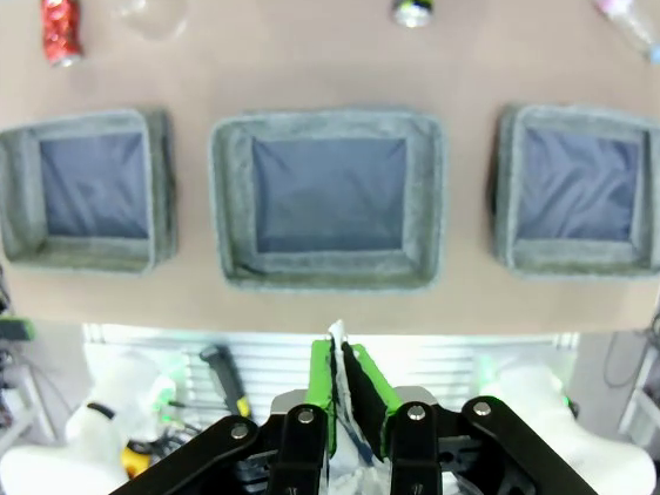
1. Is pixel [64, 419] located more distant from the camera compared to pixel [254, 20]?
Yes
2. distance pixel [273, 0] and pixel [152, 27]
In cm, please.
About 17.8 centimeters
3. Given 93 centimeters, is pixel [273, 0] nearer the camera than that?
Yes
4. Give me the direct distance from pixel [64, 419] to pixel [183, 435]. In cm, please.
About 152.5 centimeters
5. Relative to the camera, is pixel [183, 435] farther off than pixel [152, 27]?
Yes
6. Can you estimate how far pixel [254, 20] is from pixel [14, 183]? In cm, please.
About 45.0 centimeters
